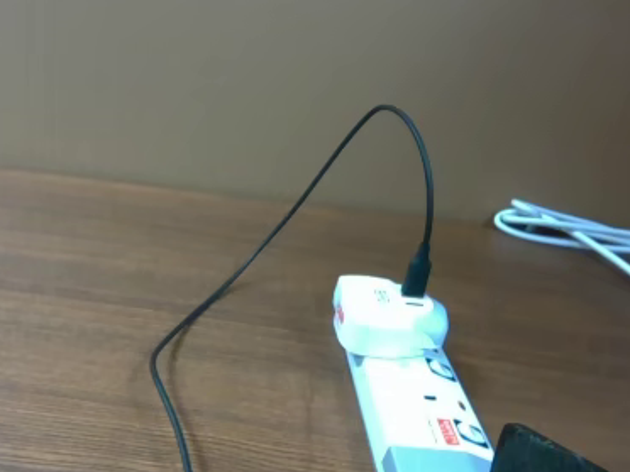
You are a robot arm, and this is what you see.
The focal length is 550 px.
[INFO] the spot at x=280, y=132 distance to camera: 0.595m
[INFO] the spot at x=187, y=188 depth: 0.605m
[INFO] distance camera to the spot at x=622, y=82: 0.614m
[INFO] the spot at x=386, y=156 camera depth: 0.622m
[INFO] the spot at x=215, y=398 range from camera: 0.333m
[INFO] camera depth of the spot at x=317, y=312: 0.440m
